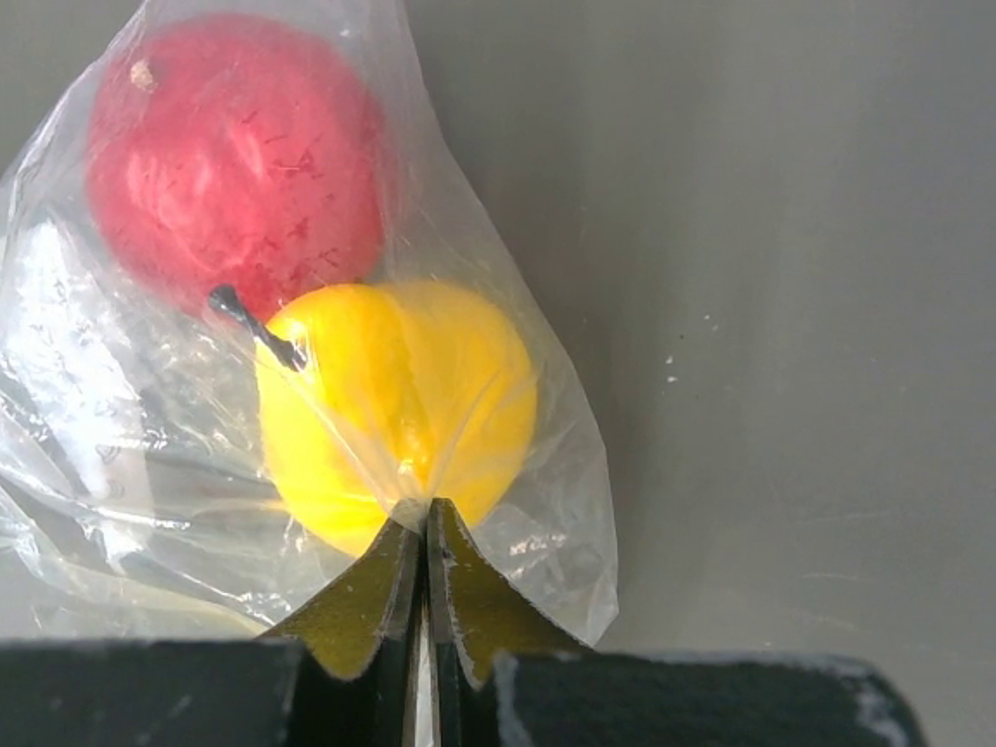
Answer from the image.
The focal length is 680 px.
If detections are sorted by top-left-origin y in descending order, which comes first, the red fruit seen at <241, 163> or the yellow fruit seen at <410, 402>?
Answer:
the yellow fruit
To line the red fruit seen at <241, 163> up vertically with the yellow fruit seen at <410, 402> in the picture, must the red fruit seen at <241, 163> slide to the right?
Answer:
yes
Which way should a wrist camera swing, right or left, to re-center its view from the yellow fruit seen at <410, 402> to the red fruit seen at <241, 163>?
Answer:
left
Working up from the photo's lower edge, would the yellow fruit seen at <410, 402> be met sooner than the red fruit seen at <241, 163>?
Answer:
yes
